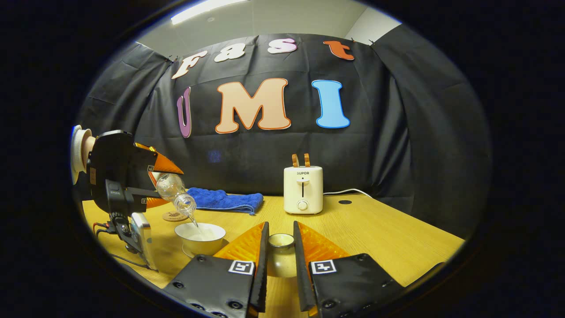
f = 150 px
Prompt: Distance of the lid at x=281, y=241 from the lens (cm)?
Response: 11.1 cm.

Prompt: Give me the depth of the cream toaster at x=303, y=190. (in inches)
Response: 16.8 in.

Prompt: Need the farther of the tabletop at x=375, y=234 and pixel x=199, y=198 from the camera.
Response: Pixel x=199, y=198.

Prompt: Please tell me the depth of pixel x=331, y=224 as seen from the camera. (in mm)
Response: 347 mm.

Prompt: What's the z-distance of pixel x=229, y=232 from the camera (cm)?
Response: 29.9 cm.

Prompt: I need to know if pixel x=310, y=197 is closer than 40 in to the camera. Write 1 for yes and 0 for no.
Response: 1

